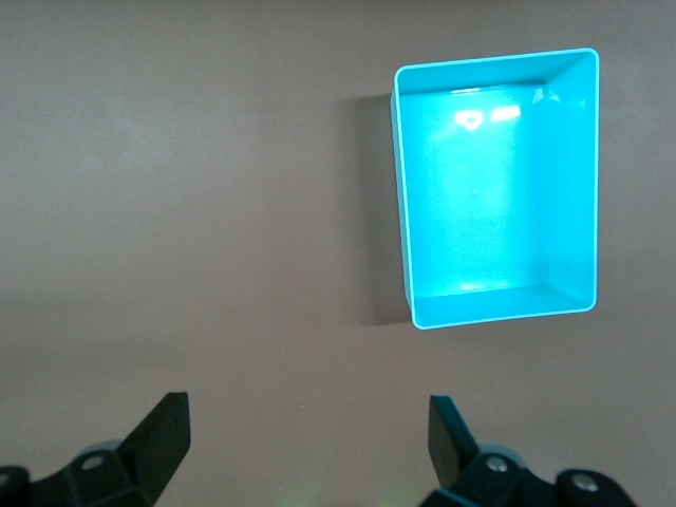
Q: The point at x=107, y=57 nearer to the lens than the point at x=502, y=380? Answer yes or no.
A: Yes.
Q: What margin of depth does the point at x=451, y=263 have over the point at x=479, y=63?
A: 146 mm.
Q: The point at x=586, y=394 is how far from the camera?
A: 659 mm.
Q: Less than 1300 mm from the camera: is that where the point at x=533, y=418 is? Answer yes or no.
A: Yes.
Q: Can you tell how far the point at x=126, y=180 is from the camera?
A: 581 mm.
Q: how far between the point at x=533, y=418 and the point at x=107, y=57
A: 839 mm.
